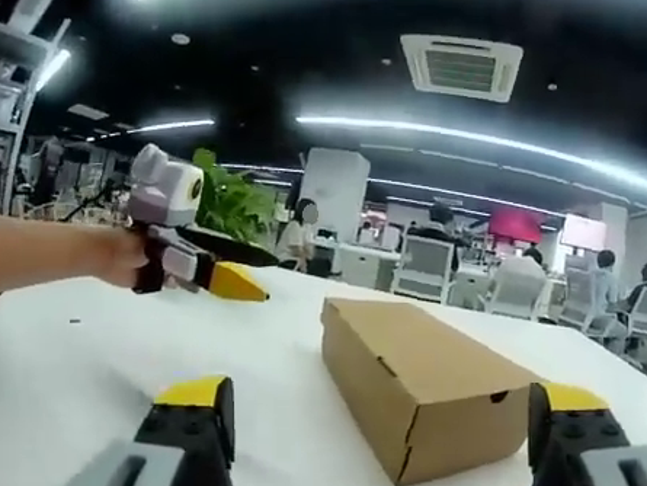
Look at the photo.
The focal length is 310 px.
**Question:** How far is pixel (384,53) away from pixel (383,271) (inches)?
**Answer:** about 86 inches

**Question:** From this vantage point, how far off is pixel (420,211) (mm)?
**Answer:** about 4756 millimeters

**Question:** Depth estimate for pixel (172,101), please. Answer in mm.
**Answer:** about 3981 millimeters

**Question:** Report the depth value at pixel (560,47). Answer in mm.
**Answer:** about 1441 millimeters

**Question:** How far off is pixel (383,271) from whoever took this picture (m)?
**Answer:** about 3.16 meters

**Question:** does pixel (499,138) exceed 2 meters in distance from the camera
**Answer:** yes

